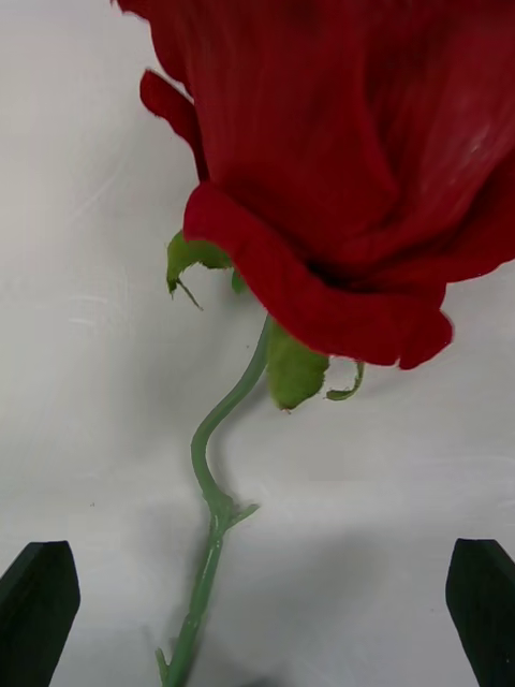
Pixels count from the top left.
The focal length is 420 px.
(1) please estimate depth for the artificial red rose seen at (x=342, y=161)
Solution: 5.9 cm.
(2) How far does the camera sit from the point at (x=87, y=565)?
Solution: 13.5 cm.
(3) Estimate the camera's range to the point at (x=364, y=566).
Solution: 13.3 cm.
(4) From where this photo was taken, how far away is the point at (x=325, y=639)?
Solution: 13.8 cm.
